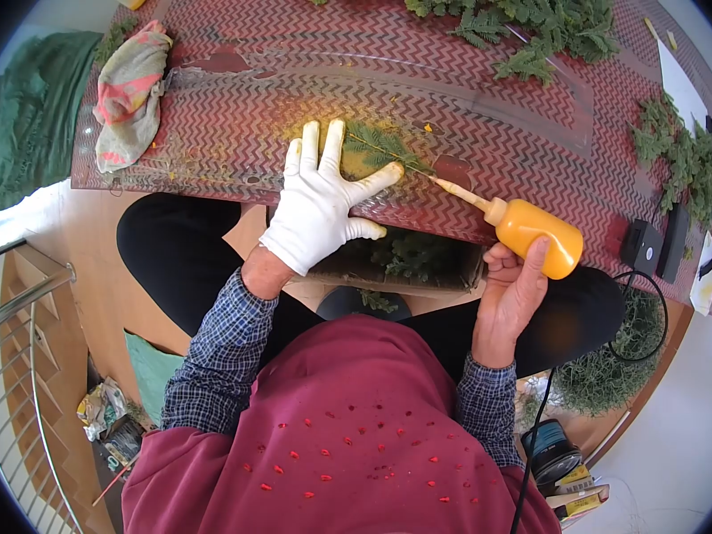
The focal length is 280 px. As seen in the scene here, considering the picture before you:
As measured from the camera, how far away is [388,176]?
0.931 feet

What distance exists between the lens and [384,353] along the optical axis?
13.16 inches

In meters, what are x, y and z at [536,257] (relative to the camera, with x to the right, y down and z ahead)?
(0.181, -0.010, 0.232)

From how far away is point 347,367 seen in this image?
1.028ft

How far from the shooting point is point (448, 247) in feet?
1.761

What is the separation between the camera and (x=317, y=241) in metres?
0.267

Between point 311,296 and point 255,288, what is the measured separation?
0.551 metres

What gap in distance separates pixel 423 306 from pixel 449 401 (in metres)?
0.415

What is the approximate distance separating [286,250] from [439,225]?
0.583 ft

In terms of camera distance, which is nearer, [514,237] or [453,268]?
[514,237]

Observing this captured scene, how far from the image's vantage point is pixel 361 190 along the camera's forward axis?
0.931 ft

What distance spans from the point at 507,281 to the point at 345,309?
553 millimetres

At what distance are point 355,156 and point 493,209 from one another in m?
0.166

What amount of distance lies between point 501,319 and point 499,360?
55mm

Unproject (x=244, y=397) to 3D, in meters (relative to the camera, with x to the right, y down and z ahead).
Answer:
(-0.143, 0.166, 0.300)

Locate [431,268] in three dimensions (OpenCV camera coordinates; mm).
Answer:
(155, 4, 547)

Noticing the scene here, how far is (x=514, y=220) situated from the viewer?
24.3 cm

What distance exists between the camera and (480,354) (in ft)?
0.950

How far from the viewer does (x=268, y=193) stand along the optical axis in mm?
322
